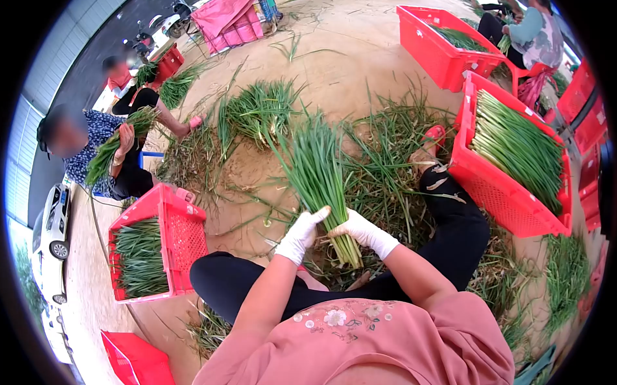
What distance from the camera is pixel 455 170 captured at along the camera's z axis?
0.513m

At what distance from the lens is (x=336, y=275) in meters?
0.621

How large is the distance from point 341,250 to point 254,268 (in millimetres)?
237

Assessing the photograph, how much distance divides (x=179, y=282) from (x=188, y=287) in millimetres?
49

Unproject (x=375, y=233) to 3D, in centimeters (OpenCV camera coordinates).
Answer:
(14.7, 9.2, 41.8)

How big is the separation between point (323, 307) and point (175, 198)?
0.676 meters

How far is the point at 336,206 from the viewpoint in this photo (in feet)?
1.559

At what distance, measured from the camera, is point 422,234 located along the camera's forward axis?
60.1 cm

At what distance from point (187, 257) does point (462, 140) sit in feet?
3.272

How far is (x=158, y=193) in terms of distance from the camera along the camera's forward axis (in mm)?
600

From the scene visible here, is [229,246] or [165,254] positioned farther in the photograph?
[229,246]

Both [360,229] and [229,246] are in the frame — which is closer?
[360,229]

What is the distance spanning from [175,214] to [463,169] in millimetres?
1063

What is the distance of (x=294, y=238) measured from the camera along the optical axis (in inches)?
17.01

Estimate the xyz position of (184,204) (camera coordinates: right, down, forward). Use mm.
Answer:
(-516, 51, 716)

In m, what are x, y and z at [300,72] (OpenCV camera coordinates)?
(-0.048, -0.713, 1.035)

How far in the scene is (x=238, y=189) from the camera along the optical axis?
2.859 feet

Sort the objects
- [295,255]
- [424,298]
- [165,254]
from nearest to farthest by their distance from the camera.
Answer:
[424,298] < [295,255] < [165,254]

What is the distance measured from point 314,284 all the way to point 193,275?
373 mm

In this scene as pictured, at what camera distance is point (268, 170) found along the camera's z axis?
86.8cm

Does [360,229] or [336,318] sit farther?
[360,229]

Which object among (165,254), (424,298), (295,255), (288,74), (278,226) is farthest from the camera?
(288,74)

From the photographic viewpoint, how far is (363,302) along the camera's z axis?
277 mm
